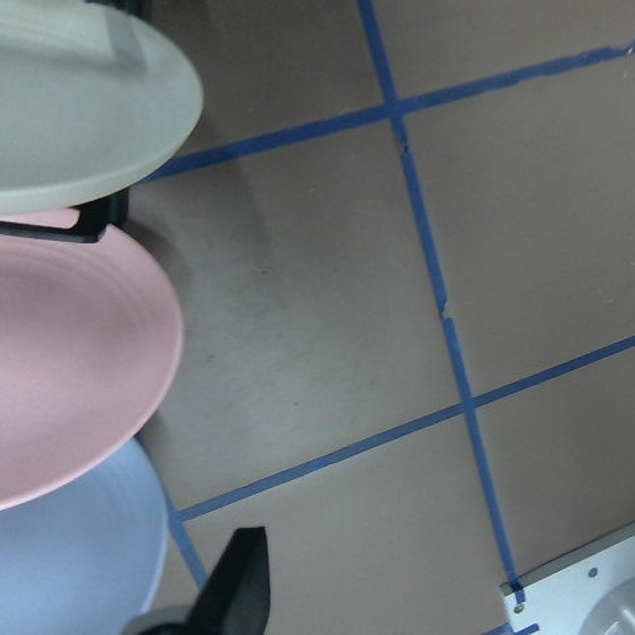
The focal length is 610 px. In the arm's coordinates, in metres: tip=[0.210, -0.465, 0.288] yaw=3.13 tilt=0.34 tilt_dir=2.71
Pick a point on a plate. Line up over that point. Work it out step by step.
Plate: at (89, 99)
Where the gripper would land: (294, 304)
Error right in the picture: about -0.102 m
Error up in the picture: about 0.128 m
Picture right, in the arm's axes = (cos(yaw), sin(yaw)) = (cos(3.13), sin(3.13)) = (-1.000, 0.012)
Picture up, in the arm's axes = (-sin(yaw), cos(yaw)) = (-0.012, -1.000)
Move = error right * picture right + error up * picture up = -0.102 * (-1.000, 0.012) + 0.128 * (-0.012, -1.000) = (0.100, -0.129) m
Target = tip + move = (0.210, -0.465) + (0.100, -0.129) = (0.310, -0.594) m
Length of the move = sqrt(0.100^2 + (-0.129)^2) = 0.163 m
Lined up to begin with (within 0.02 m)? 0.163 >= 0.02, so no
